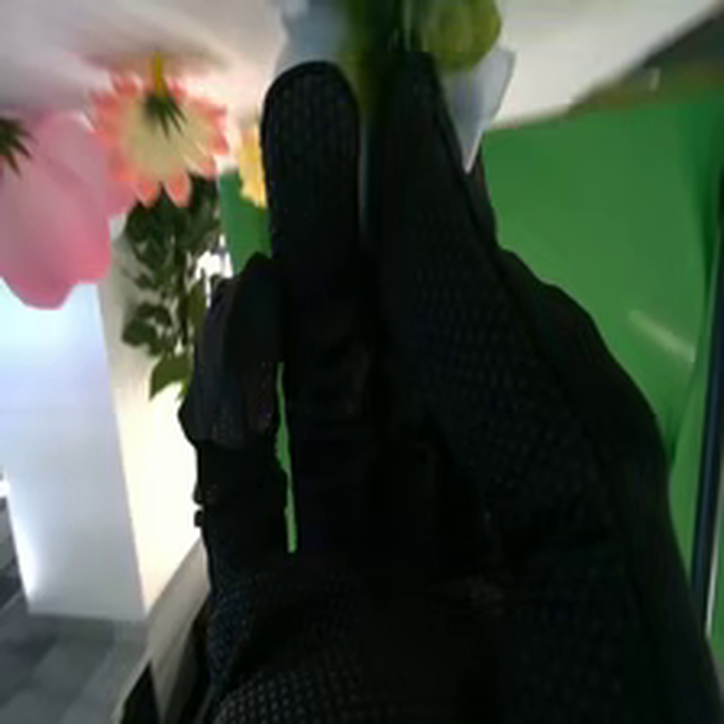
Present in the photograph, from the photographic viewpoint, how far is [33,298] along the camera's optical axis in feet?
0.43

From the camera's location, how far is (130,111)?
0.11 m

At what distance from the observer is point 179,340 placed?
245.6cm

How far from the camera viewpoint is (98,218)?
0.452 feet

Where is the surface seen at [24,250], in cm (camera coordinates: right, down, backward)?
(-12.3, -2.2, -13.0)

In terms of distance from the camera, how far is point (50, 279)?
0.13m

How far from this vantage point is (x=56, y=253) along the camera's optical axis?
0.13 m

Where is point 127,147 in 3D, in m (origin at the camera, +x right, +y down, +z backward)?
(-0.073, -0.037, -0.111)

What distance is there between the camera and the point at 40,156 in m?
0.13

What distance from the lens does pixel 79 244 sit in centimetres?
13.5

